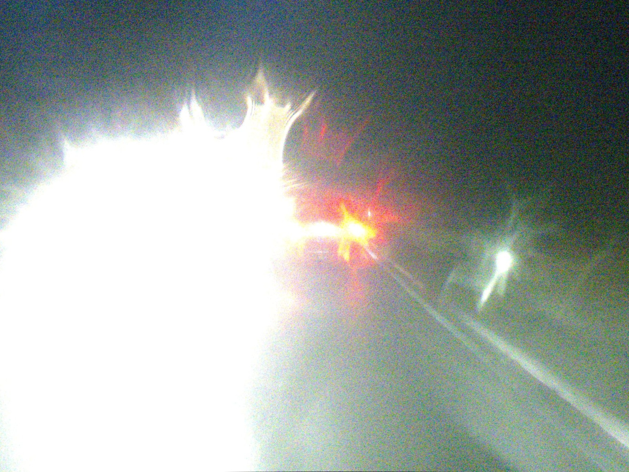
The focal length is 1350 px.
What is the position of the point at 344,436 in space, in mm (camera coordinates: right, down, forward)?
(195, 1277, 8667)

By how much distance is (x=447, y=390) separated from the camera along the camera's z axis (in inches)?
434

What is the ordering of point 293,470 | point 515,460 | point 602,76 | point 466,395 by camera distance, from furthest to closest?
point 602,76 → point 466,395 → point 515,460 → point 293,470

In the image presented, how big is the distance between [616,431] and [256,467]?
2.58m

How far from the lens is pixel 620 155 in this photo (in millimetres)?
31748

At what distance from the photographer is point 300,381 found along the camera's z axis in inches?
437

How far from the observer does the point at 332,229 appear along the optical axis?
31.1 m

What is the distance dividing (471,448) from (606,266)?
53.7ft

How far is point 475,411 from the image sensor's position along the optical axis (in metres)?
9.89

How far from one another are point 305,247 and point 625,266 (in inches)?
372

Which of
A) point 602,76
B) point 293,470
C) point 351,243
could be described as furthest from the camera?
point 602,76

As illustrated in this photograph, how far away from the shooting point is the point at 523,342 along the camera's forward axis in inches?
540

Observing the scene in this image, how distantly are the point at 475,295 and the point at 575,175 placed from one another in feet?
56.5

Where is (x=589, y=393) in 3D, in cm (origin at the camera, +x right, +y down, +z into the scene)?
(213, 121, 1043)

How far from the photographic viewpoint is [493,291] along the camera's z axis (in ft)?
62.5

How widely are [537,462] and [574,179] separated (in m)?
28.8

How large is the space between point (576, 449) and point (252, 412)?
2.61 m

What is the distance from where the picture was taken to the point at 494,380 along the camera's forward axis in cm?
1167

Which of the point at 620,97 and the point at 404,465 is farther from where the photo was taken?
the point at 620,97

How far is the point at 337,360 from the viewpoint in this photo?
1269 centimetres

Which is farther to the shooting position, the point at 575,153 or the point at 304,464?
the point at 575,153

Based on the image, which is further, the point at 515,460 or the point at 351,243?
the point at 351,243

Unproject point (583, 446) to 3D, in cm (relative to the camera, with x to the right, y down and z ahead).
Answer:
(172, 133, 857)
